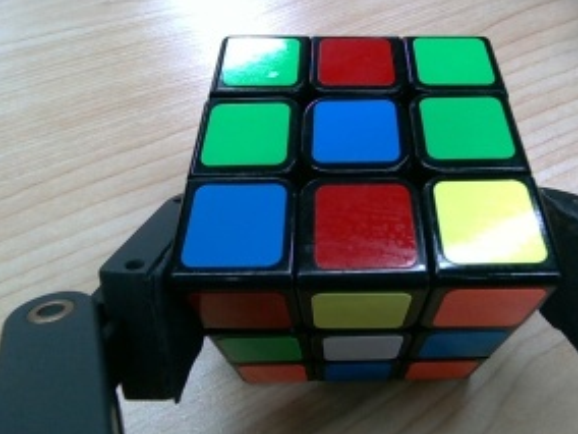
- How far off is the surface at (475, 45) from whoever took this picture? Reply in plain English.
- The depth is 0.074 m.
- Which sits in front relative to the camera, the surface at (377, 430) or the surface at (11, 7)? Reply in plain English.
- The closer one is the surface at (377, 430).
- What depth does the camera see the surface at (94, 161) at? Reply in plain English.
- 0.155 m from the camera.
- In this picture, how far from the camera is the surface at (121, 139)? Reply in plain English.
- Depth: 0.160 m.
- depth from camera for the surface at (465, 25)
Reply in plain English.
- The camera is 0.179 m from the surface at (465, 25).
